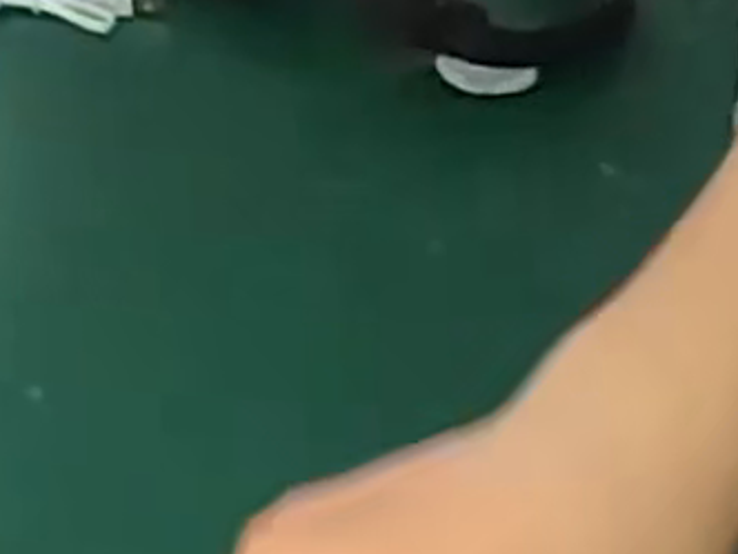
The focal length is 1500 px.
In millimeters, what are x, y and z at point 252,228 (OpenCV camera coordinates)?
(-37, -15, 471)

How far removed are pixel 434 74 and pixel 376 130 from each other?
3.3 centimetres

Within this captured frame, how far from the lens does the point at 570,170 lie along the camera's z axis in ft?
1.63

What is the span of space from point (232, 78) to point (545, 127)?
0.351ft

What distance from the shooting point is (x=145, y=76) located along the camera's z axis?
515 mm

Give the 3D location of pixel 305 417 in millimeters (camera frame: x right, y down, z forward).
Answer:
(-19, 41, 435)

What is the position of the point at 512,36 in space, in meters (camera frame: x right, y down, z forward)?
(0.047, -0.080, 0.523)

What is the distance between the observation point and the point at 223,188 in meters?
0.48

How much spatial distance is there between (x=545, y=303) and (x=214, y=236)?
0.10m

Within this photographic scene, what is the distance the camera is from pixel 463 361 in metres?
0.45

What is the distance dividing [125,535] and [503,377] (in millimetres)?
128

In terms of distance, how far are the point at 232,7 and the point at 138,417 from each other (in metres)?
0.18

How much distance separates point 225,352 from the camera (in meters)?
0.44

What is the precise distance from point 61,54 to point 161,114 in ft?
0.16

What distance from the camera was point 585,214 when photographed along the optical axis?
0.48 meters

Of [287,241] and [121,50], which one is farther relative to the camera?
[121,50]

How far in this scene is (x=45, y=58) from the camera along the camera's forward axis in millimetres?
517

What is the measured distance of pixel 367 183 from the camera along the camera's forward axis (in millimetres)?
492

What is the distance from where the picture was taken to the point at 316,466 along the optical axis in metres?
0.43

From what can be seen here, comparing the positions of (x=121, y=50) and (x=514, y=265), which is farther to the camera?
(x=121, y=50)
